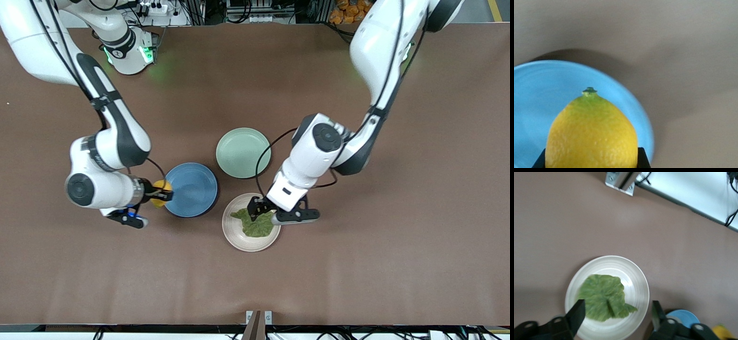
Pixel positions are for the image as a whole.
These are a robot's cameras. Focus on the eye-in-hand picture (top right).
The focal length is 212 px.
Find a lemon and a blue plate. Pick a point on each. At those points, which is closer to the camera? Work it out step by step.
Lemon: at (590, 152), depth ≈ 12.2 cm
Blue plate: at (514, 110), depth ≈ 25.8 cm
Compare the depths: 12.2 < 25.8
Answer: lemon
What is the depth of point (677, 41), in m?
0.215
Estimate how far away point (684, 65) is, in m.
0.224
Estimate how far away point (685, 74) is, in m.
0.228
